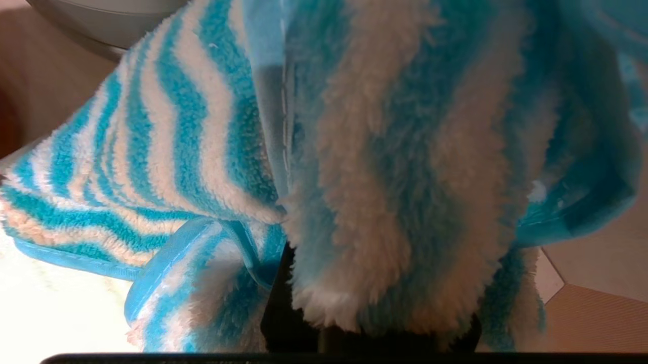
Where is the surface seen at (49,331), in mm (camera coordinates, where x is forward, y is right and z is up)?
(158, -134, -73)

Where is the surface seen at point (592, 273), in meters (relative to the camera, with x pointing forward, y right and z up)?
(0.177, 0.147, -0.050)

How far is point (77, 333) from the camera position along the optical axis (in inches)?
6.34

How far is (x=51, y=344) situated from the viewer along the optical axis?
0.158 m

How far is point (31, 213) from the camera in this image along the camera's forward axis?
12.7cm

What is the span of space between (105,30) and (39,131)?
0.224 ft

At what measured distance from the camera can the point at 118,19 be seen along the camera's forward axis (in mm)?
128

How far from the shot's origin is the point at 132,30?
0.138m

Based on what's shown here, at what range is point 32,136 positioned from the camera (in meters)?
0.163

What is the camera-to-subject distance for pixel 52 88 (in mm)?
166

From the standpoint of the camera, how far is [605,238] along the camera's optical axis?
15.6 cm

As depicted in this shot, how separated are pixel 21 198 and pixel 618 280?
275 mm

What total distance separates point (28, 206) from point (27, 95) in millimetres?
74

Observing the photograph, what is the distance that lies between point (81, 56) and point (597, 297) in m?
0.318
